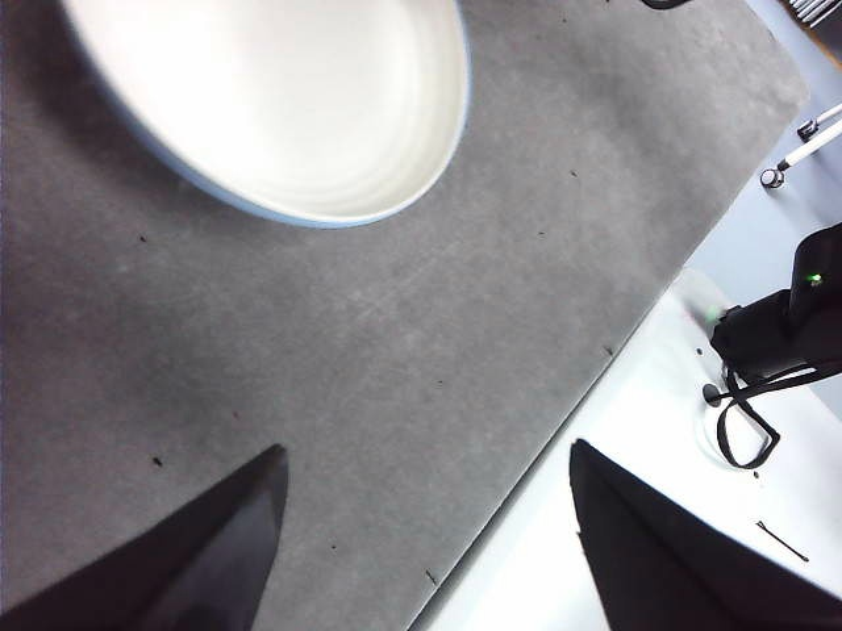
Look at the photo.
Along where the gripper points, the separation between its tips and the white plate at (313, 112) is 27.6 cm.
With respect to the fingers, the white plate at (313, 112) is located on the left.
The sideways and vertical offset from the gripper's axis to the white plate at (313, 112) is 7.1 cm to the left and 6.0 cm up.
